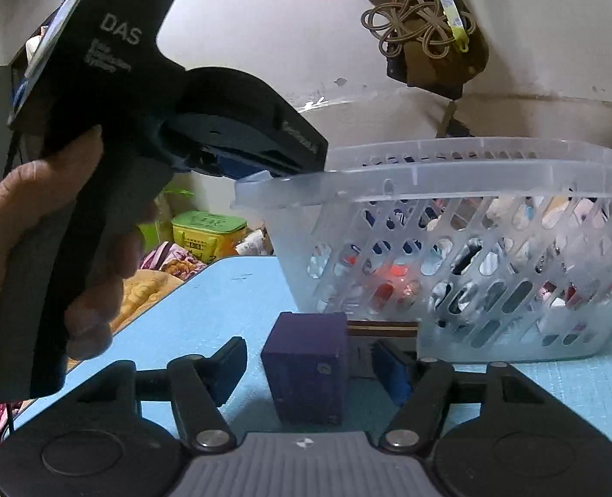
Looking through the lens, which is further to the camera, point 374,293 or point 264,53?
point 264,53

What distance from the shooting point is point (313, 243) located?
0.582ft

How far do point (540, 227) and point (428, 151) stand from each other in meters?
0.183

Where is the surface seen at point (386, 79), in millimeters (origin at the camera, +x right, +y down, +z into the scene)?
(250, -534, 892)

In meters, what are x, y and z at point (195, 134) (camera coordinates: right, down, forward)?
(-0.041, -0.043, 0.110)

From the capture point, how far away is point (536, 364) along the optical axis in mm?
156

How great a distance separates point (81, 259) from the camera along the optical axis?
0.304 feet

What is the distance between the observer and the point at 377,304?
0.582 feet

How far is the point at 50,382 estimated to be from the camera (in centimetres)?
8.2

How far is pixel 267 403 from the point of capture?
0.602 ft

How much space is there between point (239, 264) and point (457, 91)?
0.777 meters

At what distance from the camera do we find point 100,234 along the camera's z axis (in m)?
0.099

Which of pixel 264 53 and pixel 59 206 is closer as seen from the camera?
pixel 59 206

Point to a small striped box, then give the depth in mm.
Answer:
(382, 327), 166 mm

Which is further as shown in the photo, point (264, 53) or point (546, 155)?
point (264, 53)

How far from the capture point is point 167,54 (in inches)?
41.11

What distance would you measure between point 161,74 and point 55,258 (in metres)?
0.068

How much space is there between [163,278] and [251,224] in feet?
1.288

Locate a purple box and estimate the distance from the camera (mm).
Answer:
(307, 368), 136 mm

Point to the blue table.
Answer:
(577,386)
